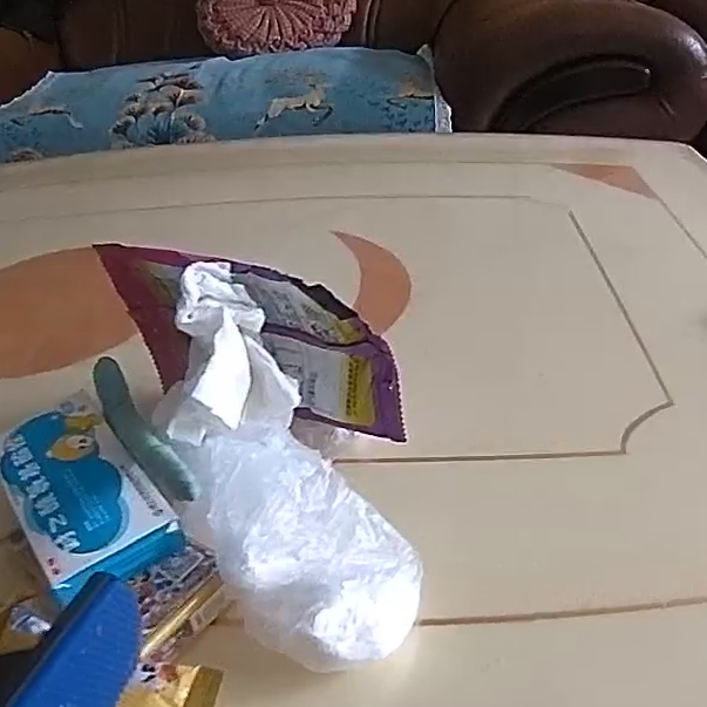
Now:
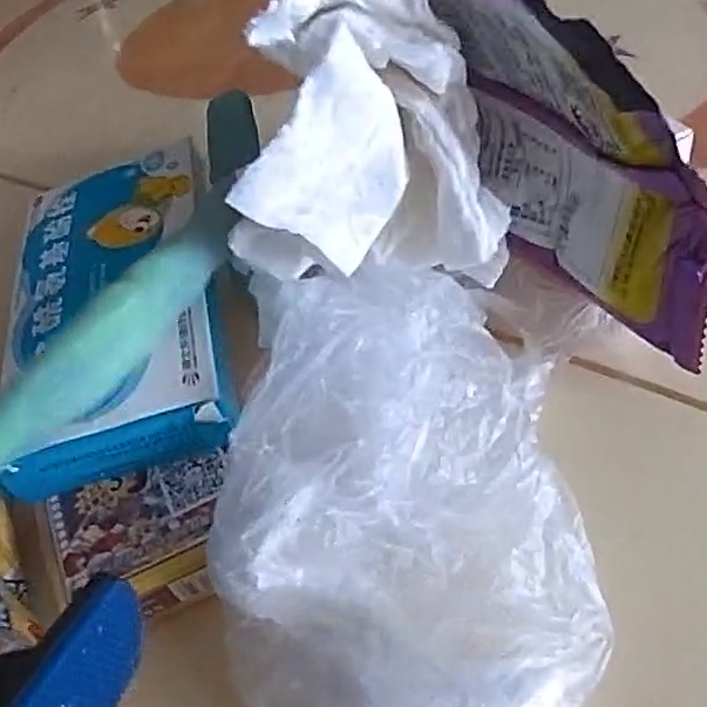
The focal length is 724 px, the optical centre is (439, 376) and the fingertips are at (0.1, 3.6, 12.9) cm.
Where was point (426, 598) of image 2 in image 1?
[329, 557]
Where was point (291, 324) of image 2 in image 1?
[217, 457]
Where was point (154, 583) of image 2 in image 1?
[181, 619]
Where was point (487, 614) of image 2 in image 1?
[358, 555]
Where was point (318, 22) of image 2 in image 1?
[198, 308]
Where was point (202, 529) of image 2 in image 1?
[194, 584]
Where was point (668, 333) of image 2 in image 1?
[384, 426]
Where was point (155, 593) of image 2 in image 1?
[182, 627]
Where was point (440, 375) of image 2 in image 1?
[293, 462]
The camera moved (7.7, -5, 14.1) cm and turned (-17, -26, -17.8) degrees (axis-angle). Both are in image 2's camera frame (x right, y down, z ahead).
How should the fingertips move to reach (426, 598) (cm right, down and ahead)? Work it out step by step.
Match in image 1: (329, 557)
Lens distortion: small
Corrected for the turn = (329, 557) rotated by (17, 26, 17.8) degrees = (644, 350)
Shift in y = 350 - 598 = -248 px
Pixels from centre = 350 - 376 = -26 px
Depth = (focal length · move down - pixels from centre · move ahead) / shift = (724 · (-5) - (-26) · 14.1) / (-248) = (-3620 - (-366.6)) / (-248) = -3253.4 / (-248) = 13.1 cm
Right of the camera ≈ -0.3 cm
Down from the camera ≈ 4.2 cm
Offset = (right, down, depth) - fingertips = (-0.3, 4.2, 13.1) - (0.1, 3.6, 12.9) = (-0.4, 0.6, 0.2) cm
Would the fingertips close on that exact spot? yes
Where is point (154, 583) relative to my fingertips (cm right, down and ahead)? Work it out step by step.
Match in image 1: (181, 619)
Lens distortion: large, but it has little effect on this depth
Corrected for the turn = (181, 619) rotated by (17, 26, 17.8) degrees = (497, 356)
Shift in x = 497 - 154 = 343 px
Pixels from centre = 497 - 439 = 58 px
Depth = (focal length · move right - pixels from centre · move ahead) / shift = (724 · 7.7 - 58 · 14.1) / 343 = (5574.8 - 817.8) / 343 = 4757 / 343 = 13.9 cm
Right of the camera ≈ -6.0 cm
Down from the camera ≈ 4.3 cm
Offset = (right, down, depth) - fingertips = (-6.0, 4.3, 13.9) - (0.1, 3.6, 12.9) = (-6.1, 0.7, 1.0) cm
Would the fingertips close on that exact spot? no
